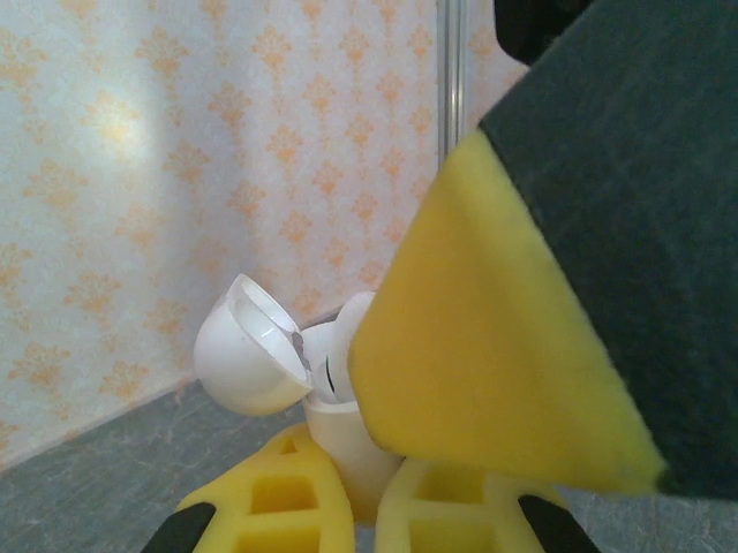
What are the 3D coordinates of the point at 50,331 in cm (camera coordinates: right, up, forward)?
(-35.2, -6.0, 50.5)

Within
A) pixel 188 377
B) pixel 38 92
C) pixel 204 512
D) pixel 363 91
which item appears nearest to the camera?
pixel 204 512

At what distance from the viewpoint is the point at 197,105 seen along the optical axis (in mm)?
551

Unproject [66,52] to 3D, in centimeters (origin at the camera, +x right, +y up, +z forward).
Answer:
(-29.9, 22.7, 45.3)

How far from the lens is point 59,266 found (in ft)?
1.627

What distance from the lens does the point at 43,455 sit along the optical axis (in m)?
0.511

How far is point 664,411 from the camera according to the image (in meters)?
0.033

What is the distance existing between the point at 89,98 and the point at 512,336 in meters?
0.565

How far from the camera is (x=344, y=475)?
7.7cm

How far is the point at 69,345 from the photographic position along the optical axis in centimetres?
52.2

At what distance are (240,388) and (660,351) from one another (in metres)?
0.058

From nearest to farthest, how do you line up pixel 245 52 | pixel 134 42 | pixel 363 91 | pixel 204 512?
pixel 204 512 < pixel 134 42 < pixel 245 52 < pixel 363 91

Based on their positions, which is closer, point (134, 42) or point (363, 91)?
point (134, 42)

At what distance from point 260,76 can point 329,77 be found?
114 millimetres

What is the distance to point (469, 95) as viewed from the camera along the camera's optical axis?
80.7 cm

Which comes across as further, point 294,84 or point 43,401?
point 294,84

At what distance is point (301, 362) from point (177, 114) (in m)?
0.545

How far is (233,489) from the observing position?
66 millimetres

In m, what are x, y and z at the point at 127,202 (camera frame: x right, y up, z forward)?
(-0.276, 0.088, 0.526)

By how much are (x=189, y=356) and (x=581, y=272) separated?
2.140 ft

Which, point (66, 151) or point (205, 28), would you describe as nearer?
point (66, 151)

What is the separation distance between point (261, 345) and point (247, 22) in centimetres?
60.7

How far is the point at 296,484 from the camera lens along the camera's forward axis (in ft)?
0.231
